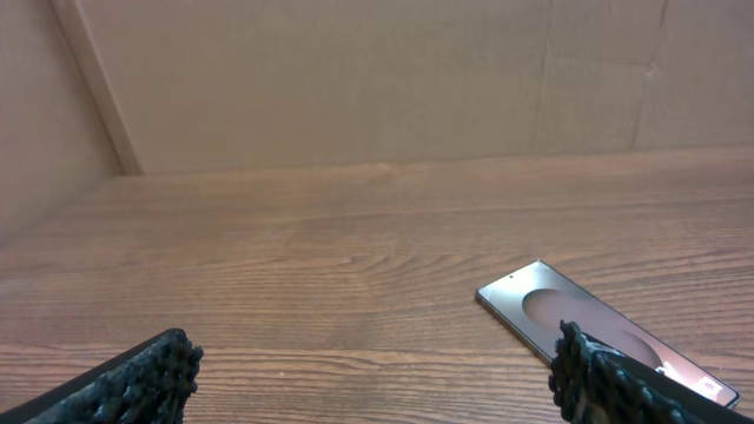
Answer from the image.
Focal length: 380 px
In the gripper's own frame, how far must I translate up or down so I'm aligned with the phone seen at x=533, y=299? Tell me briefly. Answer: The gripper should go 133 mm down.
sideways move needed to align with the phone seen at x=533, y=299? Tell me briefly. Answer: From here, 129 mm to the right.
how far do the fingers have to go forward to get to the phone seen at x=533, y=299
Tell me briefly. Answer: Looks like 183 mm.
